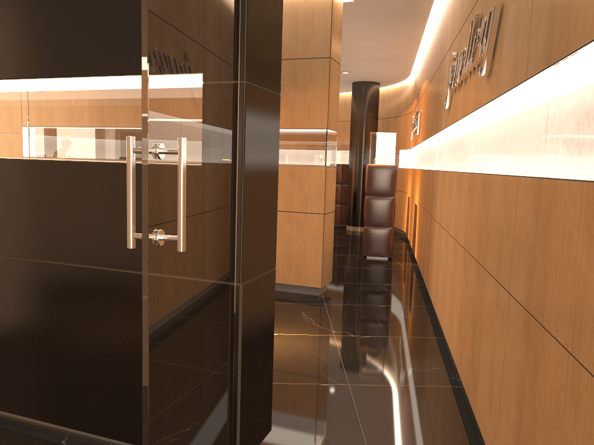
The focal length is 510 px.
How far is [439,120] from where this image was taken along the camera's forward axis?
5376 millimetres

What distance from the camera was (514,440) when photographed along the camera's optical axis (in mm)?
2073

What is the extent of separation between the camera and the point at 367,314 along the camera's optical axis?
16.8 ft

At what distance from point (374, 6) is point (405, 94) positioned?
539 cm

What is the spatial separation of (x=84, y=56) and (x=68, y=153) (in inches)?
18.6

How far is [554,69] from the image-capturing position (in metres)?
1.82

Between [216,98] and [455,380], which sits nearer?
[216,98]

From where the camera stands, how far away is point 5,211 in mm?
2703

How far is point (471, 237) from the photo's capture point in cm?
323

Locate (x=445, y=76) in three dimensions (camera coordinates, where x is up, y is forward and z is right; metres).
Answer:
(1.45, 5.11, 1.47)

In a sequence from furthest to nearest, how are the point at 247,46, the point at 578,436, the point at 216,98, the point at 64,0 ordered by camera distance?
the point at 64,0 > the point at 247,46 > the point at 216,98 > the point at 578,436

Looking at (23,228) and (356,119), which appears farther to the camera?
(356,119)

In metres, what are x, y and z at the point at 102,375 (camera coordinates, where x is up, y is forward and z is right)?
(-0.77, 2.59, -0.98)

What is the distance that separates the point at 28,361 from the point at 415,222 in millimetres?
6498

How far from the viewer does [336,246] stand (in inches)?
368

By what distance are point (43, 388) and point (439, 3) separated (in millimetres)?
5554

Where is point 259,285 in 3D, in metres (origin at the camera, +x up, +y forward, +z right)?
(-0.30, 2.45, -0.18)

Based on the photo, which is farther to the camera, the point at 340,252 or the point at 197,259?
the point at 340,252

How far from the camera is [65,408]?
2692mm

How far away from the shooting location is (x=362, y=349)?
4.14 m

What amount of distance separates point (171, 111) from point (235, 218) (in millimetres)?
786

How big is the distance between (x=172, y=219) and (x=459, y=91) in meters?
3.22

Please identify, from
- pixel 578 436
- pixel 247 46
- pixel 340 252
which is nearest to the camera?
pixel 578 436
